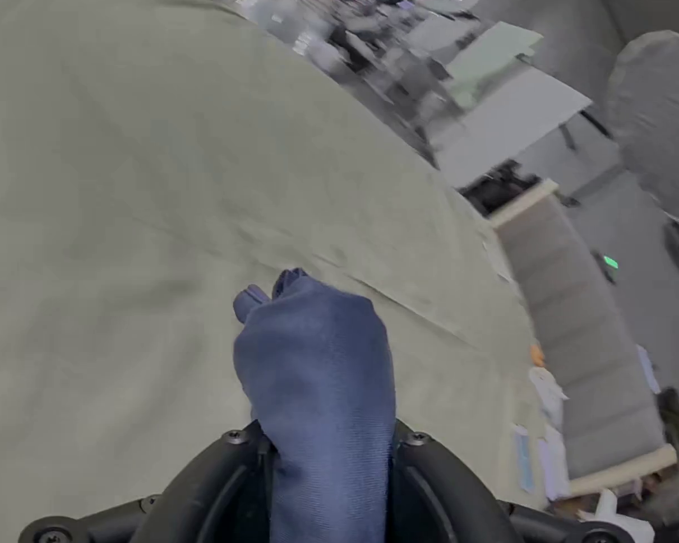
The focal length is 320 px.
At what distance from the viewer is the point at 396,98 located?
432.5 centimetres

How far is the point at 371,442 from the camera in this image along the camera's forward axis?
87 millimetres

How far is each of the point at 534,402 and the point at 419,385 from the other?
0.561m

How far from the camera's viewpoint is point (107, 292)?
19.7 centimetres

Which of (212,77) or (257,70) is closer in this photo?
(212,77)

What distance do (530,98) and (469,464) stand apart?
3574 millimetres

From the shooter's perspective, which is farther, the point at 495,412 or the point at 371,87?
the point at 371,87

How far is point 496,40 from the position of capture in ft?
10.606

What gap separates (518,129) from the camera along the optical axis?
261.5cm

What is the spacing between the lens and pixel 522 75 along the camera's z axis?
291.8 centimetres

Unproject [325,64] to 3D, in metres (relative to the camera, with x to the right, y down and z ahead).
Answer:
(-0.122, -2.015, 2.681)

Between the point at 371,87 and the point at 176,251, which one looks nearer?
the point at 176,251

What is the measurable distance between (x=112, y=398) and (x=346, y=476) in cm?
17.7

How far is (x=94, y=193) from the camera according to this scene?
0.219 meters

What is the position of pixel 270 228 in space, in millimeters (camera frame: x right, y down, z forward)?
(-78, -50, 356)

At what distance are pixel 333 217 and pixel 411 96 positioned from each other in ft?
18.200

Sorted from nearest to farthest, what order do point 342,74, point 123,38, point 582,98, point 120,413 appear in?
point 120,413 < point 123,38 < point 582,98 < point 342,74

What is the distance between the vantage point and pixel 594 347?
86.0 cm

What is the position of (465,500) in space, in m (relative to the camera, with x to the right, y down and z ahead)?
(0.031, 0.055, 0.060)

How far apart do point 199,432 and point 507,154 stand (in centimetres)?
318.5

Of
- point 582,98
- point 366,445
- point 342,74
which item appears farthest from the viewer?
point 342,74

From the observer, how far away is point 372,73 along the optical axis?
3.904 m

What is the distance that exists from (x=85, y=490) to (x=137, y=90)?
422 millimetres
